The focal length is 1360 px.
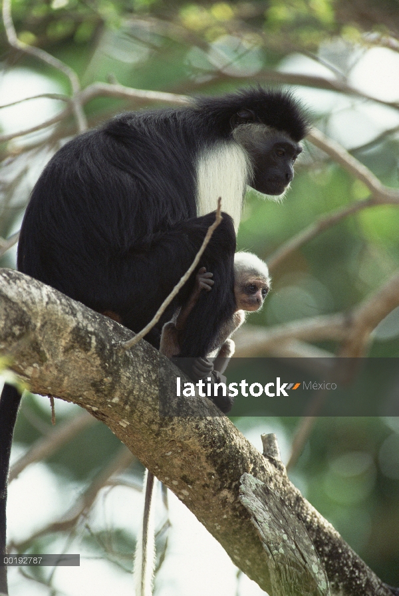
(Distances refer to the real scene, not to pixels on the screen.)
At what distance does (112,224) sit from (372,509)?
16625mm

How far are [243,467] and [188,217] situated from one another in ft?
4.68

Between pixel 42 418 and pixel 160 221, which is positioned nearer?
pixel 160 221

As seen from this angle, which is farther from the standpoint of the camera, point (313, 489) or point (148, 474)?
point (313, 489)

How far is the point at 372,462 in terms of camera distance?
23.8 metres

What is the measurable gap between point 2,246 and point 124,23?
6246 millimetres

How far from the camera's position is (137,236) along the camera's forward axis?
6375 millimetres

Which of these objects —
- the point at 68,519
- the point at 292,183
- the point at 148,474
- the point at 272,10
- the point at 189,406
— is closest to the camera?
the point at 189,406

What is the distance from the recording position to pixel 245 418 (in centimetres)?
2228

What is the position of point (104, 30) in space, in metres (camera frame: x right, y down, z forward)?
(-0.99, -2.77, 14.08)

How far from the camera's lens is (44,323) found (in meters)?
4.67

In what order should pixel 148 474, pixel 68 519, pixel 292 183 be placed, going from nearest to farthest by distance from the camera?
pixel 148 474, pixel 68 519, pixel 292 183

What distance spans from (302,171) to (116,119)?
9.85 metres

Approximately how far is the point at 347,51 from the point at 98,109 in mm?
5920

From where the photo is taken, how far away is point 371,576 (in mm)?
6746

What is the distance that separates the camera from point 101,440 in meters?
23.9

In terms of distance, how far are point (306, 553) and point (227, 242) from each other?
145cm

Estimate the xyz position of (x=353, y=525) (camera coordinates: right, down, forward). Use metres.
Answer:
(2.32, 3.44, 20.52)

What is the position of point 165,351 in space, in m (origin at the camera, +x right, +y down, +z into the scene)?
(-0.17, 0.27, 6.79)

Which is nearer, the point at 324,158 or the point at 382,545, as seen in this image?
the point at 324,158

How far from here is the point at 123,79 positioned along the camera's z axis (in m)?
20.0

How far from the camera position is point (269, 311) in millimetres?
25156

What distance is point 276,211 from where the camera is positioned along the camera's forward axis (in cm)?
2247
